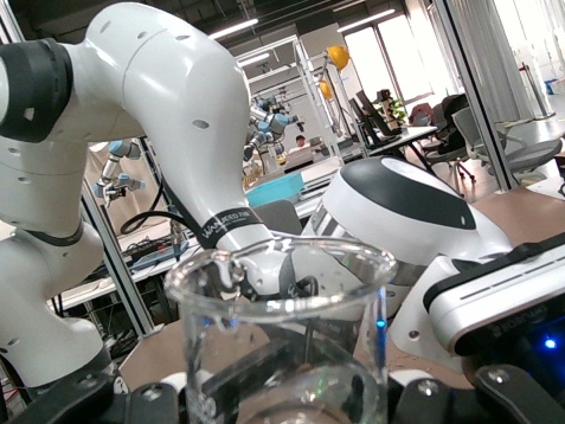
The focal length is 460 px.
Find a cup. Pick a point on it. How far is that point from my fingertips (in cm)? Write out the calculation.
Where the fingertips would meet: at (306, 344), depth ≈ 16.4 cm
Cup: at (288, 370), depth ≈ 9.3 cm
Ahead = object depth - fingertip depth = 9.3 - 16.4 = -7.1 cm
Right of the fingertips ≈ 0.1 cm
Down from the fingertips ≈ -2.1 cm
Total distance = √(ahead² + right² + down²) = √((-7.1)² + 0.1² + (-2.1)²) = 7.4 cm
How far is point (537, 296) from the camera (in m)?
0.202
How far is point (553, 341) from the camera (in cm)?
20.4
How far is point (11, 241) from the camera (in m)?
0.629
